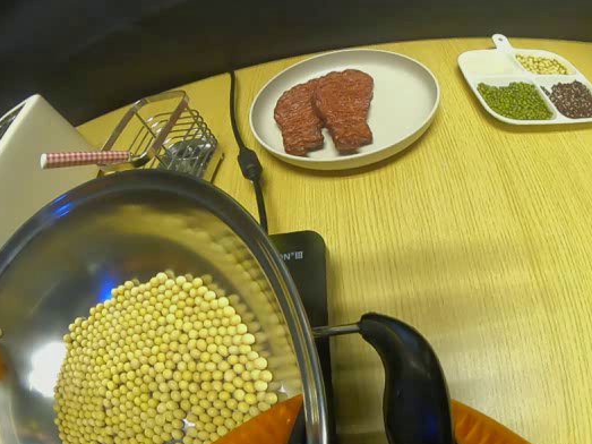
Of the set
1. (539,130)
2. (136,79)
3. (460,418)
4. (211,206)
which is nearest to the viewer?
(460,418)

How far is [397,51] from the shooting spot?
0.46 meters

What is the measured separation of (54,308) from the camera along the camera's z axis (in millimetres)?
221

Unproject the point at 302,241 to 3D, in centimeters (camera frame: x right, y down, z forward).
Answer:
(0.5, 1.6, 25.5)

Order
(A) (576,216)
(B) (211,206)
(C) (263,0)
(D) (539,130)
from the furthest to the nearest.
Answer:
1. (C) (263,0)
2. (D) (539,130)
3. (A) (576,216)
4. (B) (211,206)

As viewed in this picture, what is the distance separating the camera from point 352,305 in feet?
0.90

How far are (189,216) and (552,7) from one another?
563mm

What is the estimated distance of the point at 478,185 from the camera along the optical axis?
298 millimetres

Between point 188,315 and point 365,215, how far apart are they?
183 millimetres

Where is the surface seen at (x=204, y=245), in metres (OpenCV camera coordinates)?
(-0.050, 0.013, 0.194)

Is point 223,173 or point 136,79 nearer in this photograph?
point 223,173

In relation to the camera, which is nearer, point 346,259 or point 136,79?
point 346,259

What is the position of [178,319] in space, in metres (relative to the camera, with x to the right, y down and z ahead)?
(-0.073, 0.064, 0.204)

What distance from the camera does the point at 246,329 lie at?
0.19 m

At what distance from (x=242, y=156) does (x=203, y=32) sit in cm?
26.5

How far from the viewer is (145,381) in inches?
7.35

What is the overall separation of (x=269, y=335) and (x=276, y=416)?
61 millimetres

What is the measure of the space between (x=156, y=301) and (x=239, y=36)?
435 mm

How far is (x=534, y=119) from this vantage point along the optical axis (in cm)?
30.4

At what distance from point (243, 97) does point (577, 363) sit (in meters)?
0.50

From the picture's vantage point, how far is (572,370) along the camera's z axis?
18.3 centimetres

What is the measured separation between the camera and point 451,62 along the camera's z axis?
412mm

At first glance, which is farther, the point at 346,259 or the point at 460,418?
the point at 346,259
